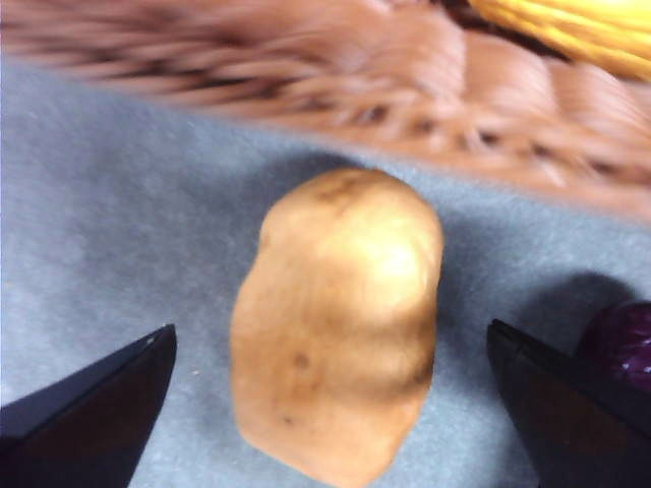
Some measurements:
Between the corn at x=569, y=24 and the table at x=122, y=233, the object deeper in the scene is the table.
The real-world distance between the orange-brown potato at x=340, y=316 and the corn at x=569, y=24 is approximately 4.6 inches.
Comparing the orange-brown potato at x=340, y=316 with the surface at x=554, y=53, the nearer to the camera is the orange-brown potato at x=340, y=316.
The distance from the surface at x=554, y=53 to the table at x=122, y=233 is 6.8 inches.
The vector from the surface at x=359, y=266 to the surface at x=324, y=159 has a length of 2.7 inches.
Along the camera's viewing axis, the surface at x=391, y=330 is 4.6 inches out.
For the surface at x=46, y=186 versus the surface at x=359, y=266, the deeper object is the surface at x=46, y=186.
